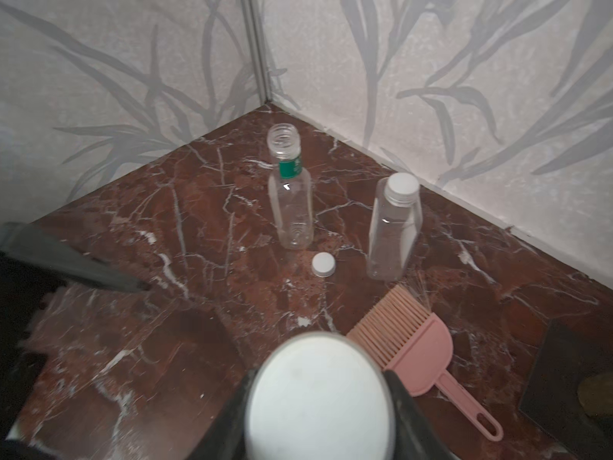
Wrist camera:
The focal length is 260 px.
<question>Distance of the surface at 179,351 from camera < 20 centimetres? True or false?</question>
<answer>False.</answer>
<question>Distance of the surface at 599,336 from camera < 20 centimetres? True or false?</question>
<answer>False.</answer>
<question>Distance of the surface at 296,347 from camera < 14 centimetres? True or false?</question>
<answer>True.</answer>
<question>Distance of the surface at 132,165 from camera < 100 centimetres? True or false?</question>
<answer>True.</answer>
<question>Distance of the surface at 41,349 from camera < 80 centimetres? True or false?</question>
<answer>True.</answer>
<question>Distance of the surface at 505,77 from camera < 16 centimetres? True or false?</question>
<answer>False.</answer>
